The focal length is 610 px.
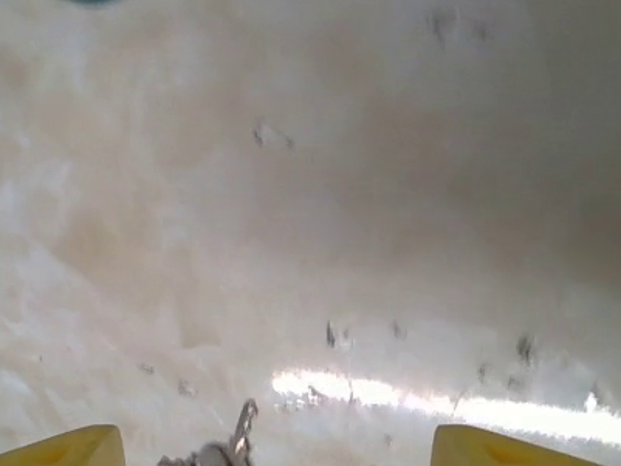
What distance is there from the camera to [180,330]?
0.590ft

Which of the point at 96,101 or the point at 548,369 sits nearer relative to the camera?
the point at 548,369

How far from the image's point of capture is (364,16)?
0.461ft

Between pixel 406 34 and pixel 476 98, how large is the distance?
0.02 m

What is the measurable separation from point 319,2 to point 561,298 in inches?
3.40

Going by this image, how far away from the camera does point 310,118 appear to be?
15.0 centimetres

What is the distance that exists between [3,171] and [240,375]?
11.3 cm

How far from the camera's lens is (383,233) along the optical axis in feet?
0.48

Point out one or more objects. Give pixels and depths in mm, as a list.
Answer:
- key (219,463): 178 mm

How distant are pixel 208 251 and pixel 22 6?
0.341 feet

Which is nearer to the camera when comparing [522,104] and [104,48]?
[522,104]

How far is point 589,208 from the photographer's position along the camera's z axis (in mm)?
125

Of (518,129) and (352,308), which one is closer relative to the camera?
(518,129)

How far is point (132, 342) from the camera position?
0.623 ft

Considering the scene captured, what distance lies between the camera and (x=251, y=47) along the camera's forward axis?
155 millimetres

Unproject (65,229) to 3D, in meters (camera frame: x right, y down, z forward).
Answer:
(-0.081, -0.001, 0.197)

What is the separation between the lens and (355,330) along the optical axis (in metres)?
0.15

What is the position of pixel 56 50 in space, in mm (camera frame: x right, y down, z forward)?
(-80, -58, 187)
